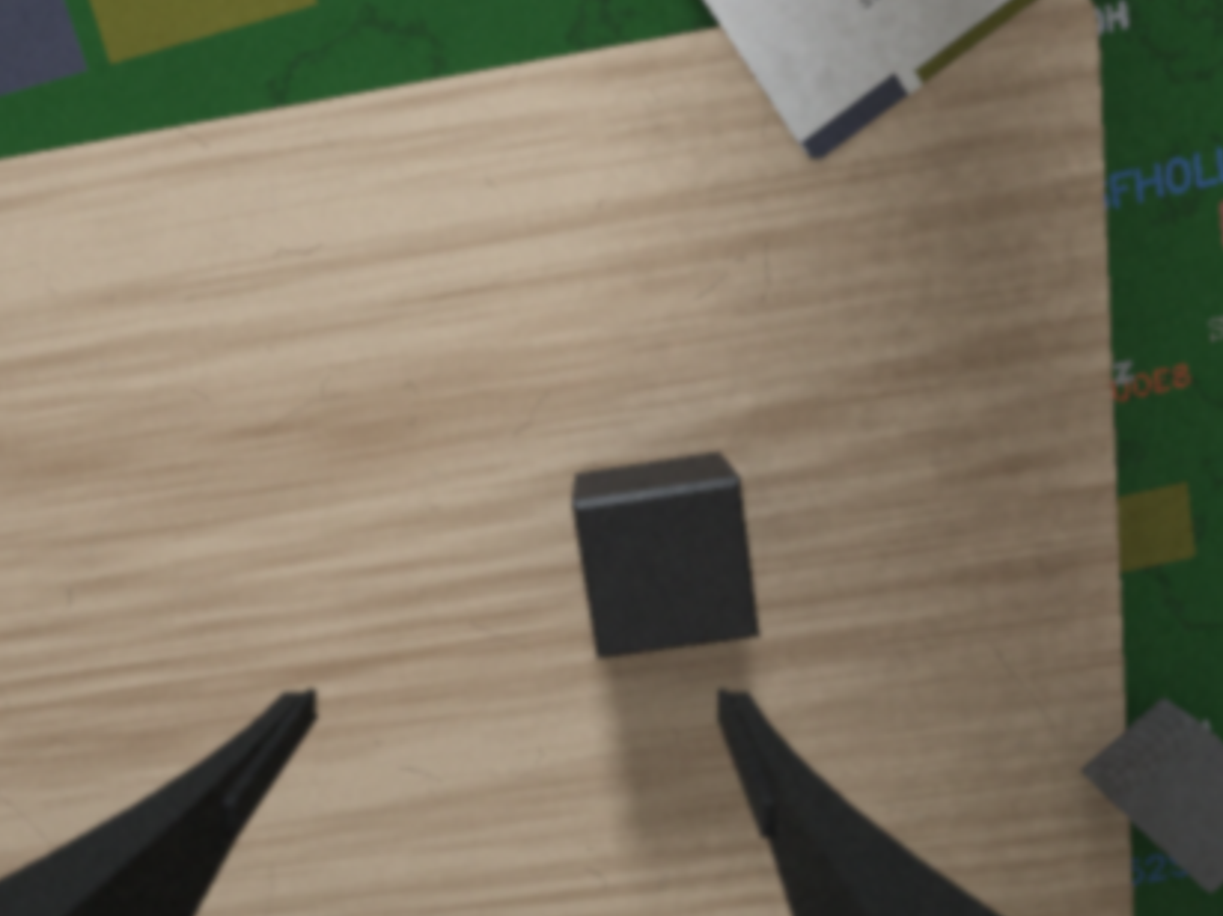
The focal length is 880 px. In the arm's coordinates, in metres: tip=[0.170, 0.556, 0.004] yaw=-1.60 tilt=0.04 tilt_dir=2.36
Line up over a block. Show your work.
Block: pixel (665, 554)
Going straight down, the gripper lands at: (545, 567)
Error right in the image ≈ 0.029 m
Error up in the image ≈ 0.014 m
Image right, in the arm's axes = (cos(yaw), sin(yaw)) = (cos(-1.60), sin(-1.60)) = (-0.029, -1.000)
Image up, in the arm's axes = (-sin(yaw), cos(yaw)) = (1.000, -0.029)
Move = error right × image right + error up × image up = 0.029 × (-0.029, -1.000) + 0.014 × (1.000, -0.029) = (0.013, -0.029) m
Goal = tip + move = (0.170, 0.556) + (0.013, -0.029) = (0.183, 0.527) m
Distance to move = √(0.013² + (-0.029)²) = 0.032 m
Lined up to begin with (within 0.02 m)? 0.032 ≥ 0.02, so no
